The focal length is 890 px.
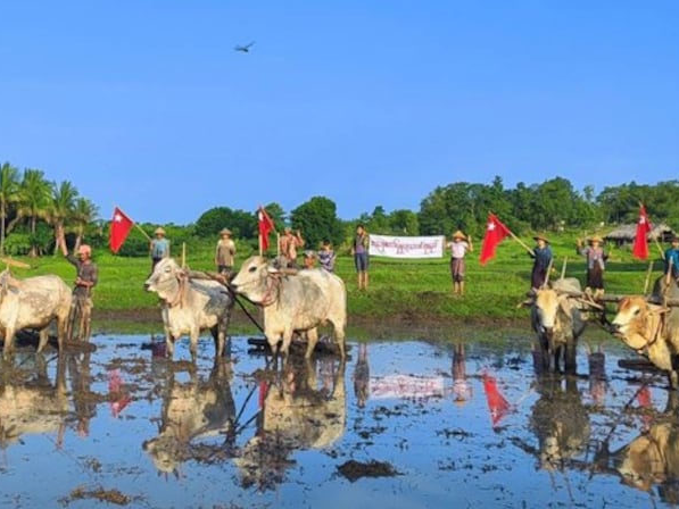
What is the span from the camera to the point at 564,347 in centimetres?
1587

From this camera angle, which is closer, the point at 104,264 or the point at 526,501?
the point at 526,501

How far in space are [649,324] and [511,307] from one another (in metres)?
13.3

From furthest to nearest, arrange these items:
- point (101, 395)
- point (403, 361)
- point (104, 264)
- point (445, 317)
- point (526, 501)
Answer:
point (104, 264)
point (445, 317)
point (403, 361)
point (101, 395)
point (526, 501)

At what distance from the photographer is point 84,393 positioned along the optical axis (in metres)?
12.9

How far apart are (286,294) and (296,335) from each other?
10.2 ft

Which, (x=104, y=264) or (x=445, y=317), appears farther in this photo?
(x=104, y=264)

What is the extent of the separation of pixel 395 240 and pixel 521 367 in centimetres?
2732

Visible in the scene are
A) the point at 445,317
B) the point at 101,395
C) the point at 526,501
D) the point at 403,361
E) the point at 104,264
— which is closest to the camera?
the point at 526,501

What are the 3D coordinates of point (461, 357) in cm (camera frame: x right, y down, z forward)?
(253, 214, 1846)

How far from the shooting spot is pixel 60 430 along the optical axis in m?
10.7

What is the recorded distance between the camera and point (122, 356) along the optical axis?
1724cm

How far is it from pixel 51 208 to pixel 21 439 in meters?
61.1

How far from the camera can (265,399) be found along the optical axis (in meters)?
12.9

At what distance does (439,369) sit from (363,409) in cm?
434

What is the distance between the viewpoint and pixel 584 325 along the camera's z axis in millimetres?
15618

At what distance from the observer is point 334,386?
14.3 metres

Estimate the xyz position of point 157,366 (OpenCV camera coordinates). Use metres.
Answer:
(-3.25, 2.00, 15.75)

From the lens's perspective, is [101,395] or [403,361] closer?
[101,395]

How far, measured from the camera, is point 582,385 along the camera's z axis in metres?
14.7

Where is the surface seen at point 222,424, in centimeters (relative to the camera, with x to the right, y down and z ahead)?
(-149, 216, 1121)

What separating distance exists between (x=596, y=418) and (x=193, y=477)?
591 cm

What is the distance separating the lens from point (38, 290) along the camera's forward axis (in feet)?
54.2
